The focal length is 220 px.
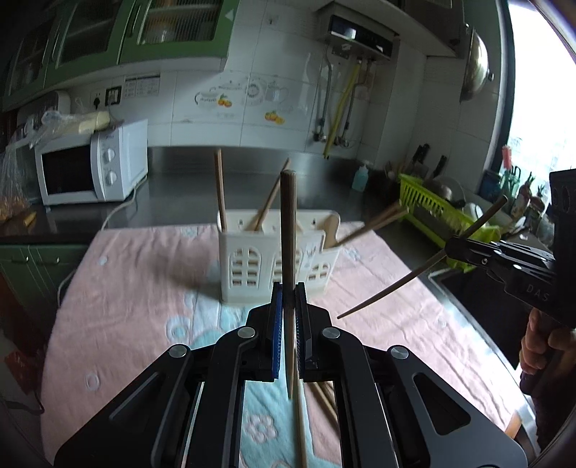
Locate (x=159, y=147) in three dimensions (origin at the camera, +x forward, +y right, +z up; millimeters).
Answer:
(837, -600, 391)

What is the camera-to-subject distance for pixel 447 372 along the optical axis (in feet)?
0.86

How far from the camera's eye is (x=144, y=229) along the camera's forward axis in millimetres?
476

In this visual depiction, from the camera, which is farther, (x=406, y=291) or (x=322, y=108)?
(x=322, y=108)

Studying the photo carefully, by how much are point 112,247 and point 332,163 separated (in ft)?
3.57

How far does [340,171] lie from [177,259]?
40.47 inches

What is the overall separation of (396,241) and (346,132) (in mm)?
703

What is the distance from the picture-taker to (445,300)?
1.511 ft

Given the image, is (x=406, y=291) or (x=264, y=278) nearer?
(x=264, y=278)

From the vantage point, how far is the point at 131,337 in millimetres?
242

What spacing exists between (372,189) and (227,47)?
3.095 feet

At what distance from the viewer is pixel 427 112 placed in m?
0.90

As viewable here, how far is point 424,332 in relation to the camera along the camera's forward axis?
1.142 ft

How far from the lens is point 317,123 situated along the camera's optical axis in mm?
1033

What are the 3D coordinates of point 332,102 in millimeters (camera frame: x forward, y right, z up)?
(987, 217, 667)

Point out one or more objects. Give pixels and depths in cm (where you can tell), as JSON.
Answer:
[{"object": "dark wooden chopstick", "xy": [288, 223], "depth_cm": 10.0}, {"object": "white microwave", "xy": [94, 166]}, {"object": "cream utensil holder", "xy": [277, 259]}, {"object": "lime green dish rack", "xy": [439, 216], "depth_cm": 64.9}]

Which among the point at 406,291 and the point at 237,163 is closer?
the point at 406,291

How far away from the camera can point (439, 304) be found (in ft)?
1.38
